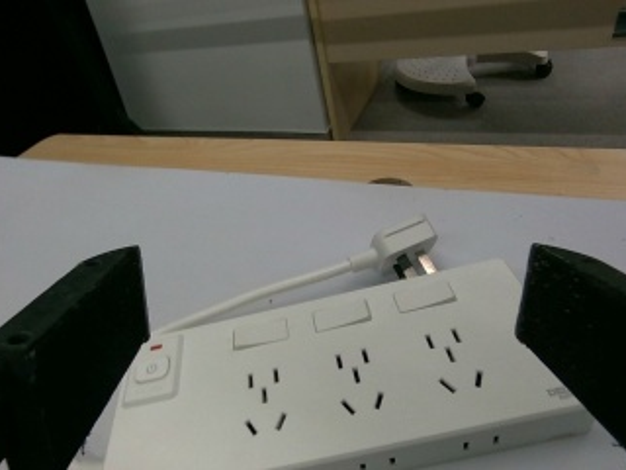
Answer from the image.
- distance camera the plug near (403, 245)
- Approximately 24.6 cm
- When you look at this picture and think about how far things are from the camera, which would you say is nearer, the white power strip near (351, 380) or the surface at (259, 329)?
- The white power strip near (351, 380)
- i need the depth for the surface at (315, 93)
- Approximately 145.1 cm
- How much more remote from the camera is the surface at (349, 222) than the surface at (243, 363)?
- Approximately 10.7 cm
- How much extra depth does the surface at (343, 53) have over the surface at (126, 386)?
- Approximately 114.9 cm
